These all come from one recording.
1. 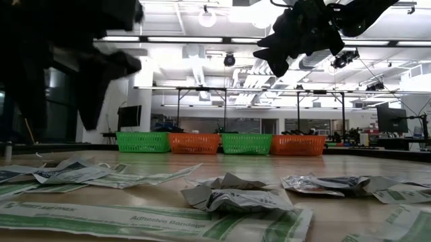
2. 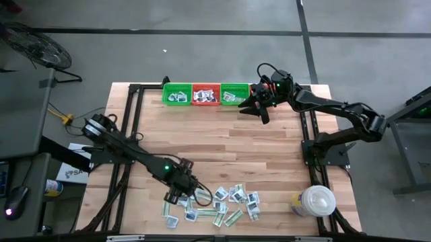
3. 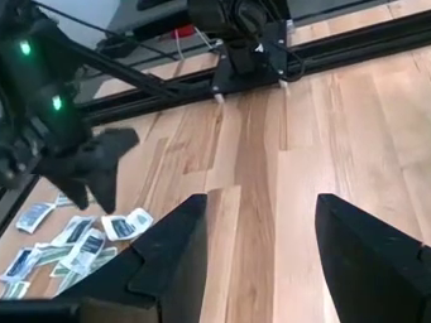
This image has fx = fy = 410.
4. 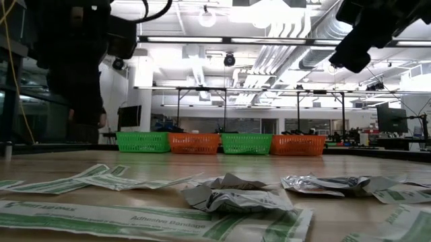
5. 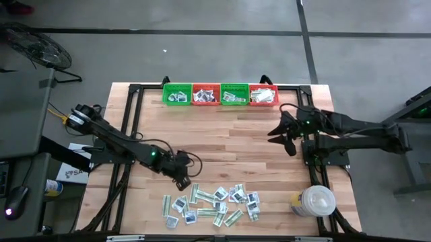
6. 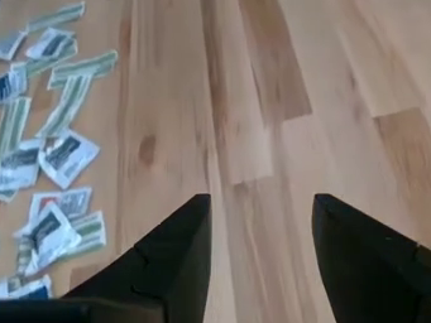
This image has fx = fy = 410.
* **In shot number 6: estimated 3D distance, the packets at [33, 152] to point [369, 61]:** 13.3 in
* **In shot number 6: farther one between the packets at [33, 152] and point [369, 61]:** the packets at [33, 152]
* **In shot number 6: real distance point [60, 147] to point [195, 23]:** 7.8 in
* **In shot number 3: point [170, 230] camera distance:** 3.3 in
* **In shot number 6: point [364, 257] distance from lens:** 2.9 in
